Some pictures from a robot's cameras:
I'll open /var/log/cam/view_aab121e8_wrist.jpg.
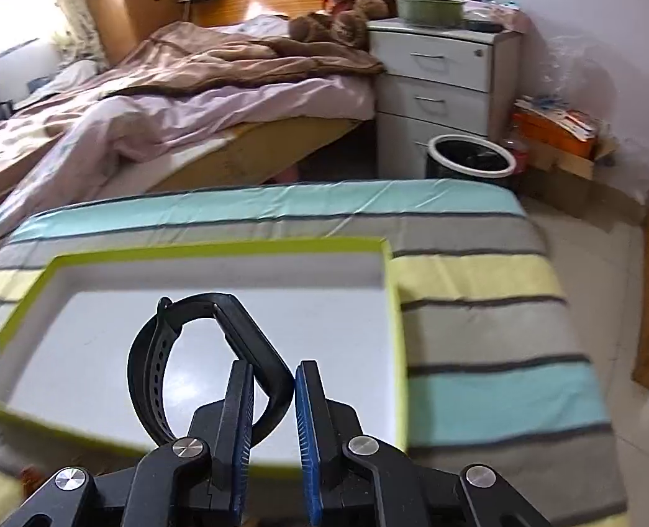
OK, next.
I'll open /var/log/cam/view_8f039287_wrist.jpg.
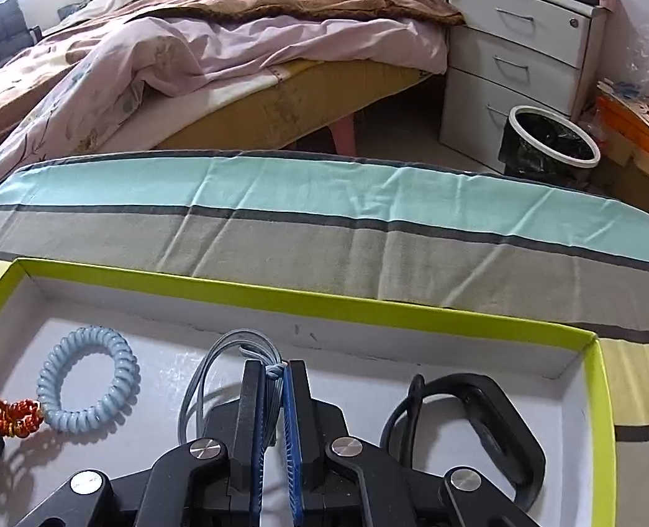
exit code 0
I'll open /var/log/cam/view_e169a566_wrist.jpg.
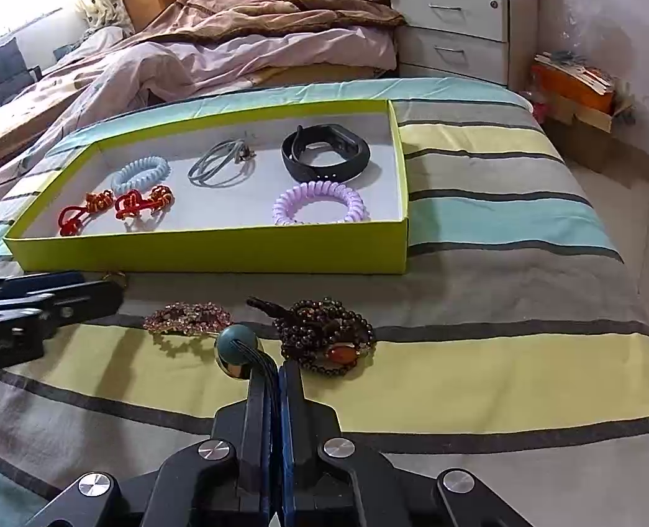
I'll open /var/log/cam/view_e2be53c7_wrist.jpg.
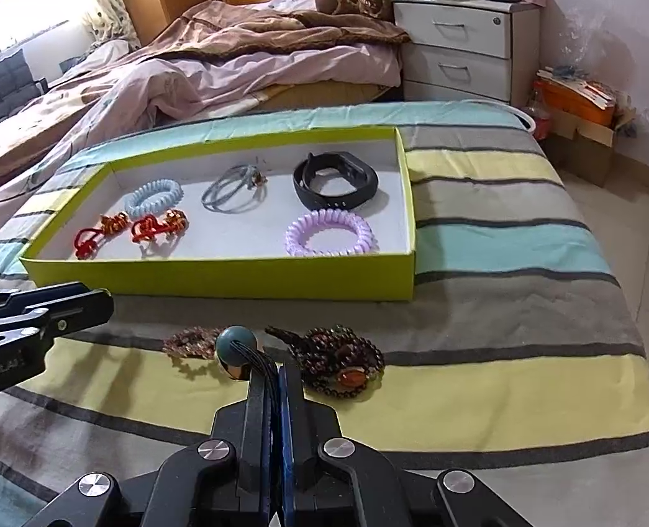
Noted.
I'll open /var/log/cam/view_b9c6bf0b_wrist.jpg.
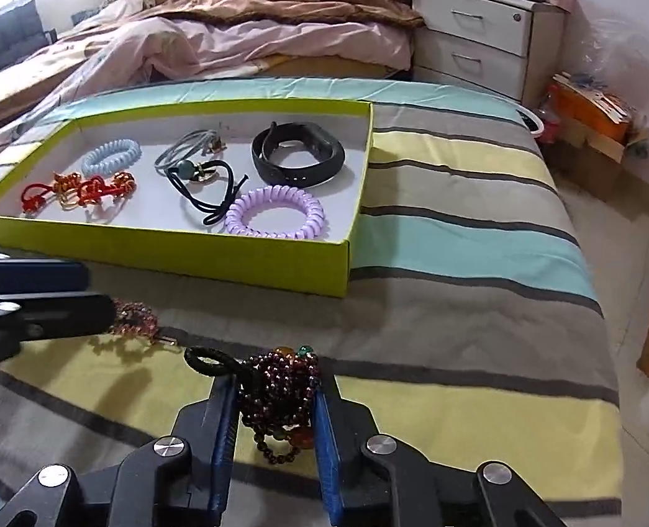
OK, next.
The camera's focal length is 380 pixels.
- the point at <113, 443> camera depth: 12.4 centimeters
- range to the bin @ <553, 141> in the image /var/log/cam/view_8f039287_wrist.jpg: 80.4 centimeters
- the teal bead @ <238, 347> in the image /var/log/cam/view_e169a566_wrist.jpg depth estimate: 11.8 centimeters
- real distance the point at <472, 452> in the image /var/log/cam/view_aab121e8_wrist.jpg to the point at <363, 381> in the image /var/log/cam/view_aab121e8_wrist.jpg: 7.5 centimeters
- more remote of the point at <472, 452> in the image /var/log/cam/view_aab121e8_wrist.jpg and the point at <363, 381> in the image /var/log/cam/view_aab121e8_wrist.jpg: the point at <363, 381> in the image /var/log/cam/view_aab121e8_wrist.jpg
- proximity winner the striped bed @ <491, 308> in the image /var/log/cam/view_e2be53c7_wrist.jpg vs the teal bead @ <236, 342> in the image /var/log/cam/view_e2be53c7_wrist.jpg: the teal bead
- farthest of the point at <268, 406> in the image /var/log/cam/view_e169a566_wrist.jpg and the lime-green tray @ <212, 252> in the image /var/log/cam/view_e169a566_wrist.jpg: the lime-green tray @ <212, 252> in the image /var/log/cam/view_e169a566_wrist.jpg
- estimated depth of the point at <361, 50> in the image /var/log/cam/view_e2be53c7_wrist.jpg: 100.7 centimeters
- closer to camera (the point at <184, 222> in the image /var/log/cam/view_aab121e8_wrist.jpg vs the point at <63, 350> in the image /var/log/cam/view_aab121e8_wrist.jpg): the point at <63, 350> in the image /var/log/cam/view_aab121e8_wrist.jpg
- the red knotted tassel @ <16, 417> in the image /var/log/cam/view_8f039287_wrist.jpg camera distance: 11.4 centimeters
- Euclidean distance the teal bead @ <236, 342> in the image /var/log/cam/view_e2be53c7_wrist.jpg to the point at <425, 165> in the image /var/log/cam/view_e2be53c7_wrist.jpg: 23.6 centimeters
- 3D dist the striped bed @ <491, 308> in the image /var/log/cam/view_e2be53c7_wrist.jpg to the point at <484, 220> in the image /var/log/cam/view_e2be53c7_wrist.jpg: 7.6 centimeters
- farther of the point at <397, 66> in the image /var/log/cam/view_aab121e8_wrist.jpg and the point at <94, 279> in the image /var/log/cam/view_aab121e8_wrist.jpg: the point at <397, 66> in the image /var/log/cam/view_aab121e8_wrist.jpg
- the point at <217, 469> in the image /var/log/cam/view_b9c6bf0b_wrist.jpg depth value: 6.9 centimeters
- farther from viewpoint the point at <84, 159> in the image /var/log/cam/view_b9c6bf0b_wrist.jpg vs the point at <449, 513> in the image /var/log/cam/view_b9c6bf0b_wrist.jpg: the point at <84, 159> in the image /var/log/cam/view_b9c6bf0b_wrist.jpg
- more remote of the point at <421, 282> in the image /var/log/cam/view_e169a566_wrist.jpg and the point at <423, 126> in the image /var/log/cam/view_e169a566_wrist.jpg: the point at <423, 126> in the image /var/log/cam/view_e169a566_wrist.jpg
